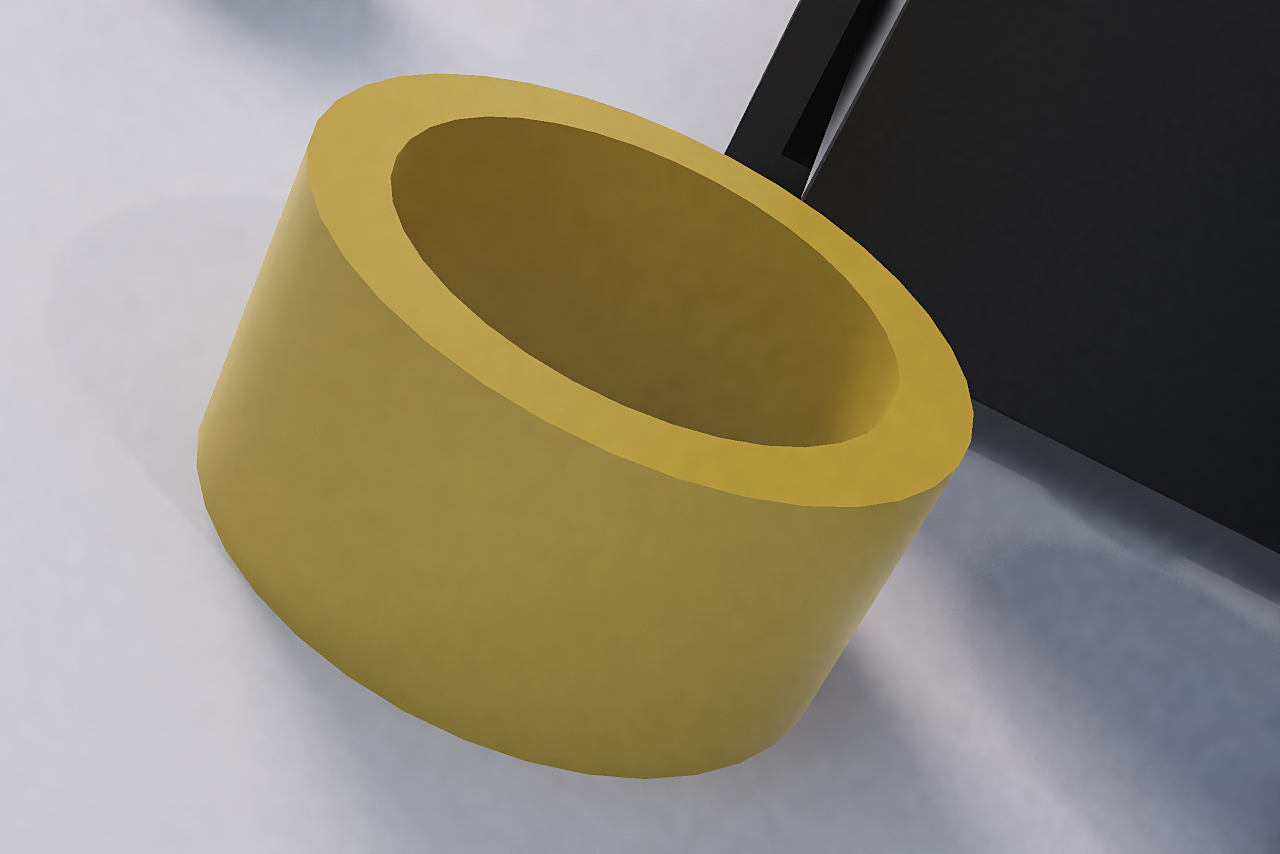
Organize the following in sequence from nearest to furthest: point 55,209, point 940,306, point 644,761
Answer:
point 644,761
point 55,209
point 940,306

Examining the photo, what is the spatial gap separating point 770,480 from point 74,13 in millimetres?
194

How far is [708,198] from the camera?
12.66 inches

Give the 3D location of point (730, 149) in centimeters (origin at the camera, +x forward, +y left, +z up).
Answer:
(44.3, -1.9, 5.9)

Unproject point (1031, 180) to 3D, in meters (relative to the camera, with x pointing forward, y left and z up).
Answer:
(0.361, -0.068, 0.043)

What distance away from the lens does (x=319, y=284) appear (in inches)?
10.24

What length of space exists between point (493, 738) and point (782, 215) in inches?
3.87

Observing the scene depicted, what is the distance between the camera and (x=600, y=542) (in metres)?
0.251

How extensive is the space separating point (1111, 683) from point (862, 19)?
243mm

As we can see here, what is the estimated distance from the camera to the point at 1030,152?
359mm

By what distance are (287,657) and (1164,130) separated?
0.177m

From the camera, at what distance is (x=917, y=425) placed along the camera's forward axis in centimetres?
28.3

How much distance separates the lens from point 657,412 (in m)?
0.339

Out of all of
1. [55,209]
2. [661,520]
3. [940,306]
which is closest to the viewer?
[661,520]

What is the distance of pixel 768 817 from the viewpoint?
11.08 inches

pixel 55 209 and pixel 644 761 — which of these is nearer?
pixel 644 761

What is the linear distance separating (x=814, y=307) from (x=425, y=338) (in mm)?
86

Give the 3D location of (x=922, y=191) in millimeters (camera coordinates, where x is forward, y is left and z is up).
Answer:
(366, -49, 41)

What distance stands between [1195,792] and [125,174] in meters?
0.200

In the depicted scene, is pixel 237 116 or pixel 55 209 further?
pixel 237 116

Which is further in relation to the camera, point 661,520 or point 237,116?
point 237,116

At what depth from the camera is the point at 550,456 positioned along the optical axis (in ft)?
0.808

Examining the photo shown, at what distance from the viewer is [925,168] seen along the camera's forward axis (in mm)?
364
